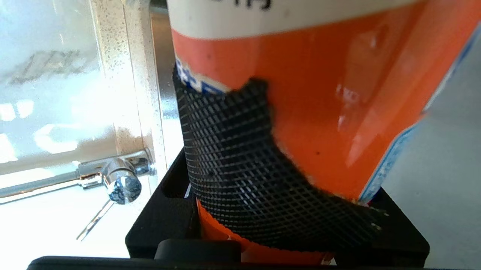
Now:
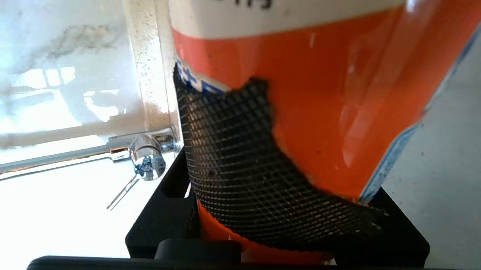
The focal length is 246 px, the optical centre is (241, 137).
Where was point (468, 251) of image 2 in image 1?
[432, 236]
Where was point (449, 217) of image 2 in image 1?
[413, 208]
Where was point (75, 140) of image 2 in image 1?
[40, 169]
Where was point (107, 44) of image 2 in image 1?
[77, 69]
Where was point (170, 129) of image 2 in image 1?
[143, 151]
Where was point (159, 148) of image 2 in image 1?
[134, 171]
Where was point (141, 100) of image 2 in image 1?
[112, 125]
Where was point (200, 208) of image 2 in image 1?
on the gripper
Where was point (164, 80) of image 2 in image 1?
[136, 104]
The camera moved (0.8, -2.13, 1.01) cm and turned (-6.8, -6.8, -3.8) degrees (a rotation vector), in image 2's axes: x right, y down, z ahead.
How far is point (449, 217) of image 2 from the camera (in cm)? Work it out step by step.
Same point in image 1: (413, 208)
Lens distortion: small
Corrected for the turn = (413, 208) rotated by (6.8, 6.8, 3.8) degrees = (449, 195)
Parallax in y = 195 - 217 = -22 px
Pixels from centre = 195 - 137 = 58 px
Depth = (focal length · move down - pixels from centre · move ahead) / parallax = (246 · (-2.13) - 58 · 1.01) / (-22) = (-523.98 - 58.58) / (-22) = -582.56 / (-22) = 26.5 cm
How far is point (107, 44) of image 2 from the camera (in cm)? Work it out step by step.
Same point in image 1: (77, 69)
Lens distortion: small
Corrected for the turn = (77, 69) rotated by (6.8, 6.8, 3.8) degrees = (116, 33)
Parallax in y = 33 - 44 = -11 px
Pixels from centre = 33 - 137 = -104 px
Depth = (focal length · move down - pixels from centre · move ahead) / parallax = (246 · (-2.13) - (-104) · 1.01) / (-11) = (-523.98 - (-105.04)) / (-11) = -418.94 / (-11) = 38.1 cm
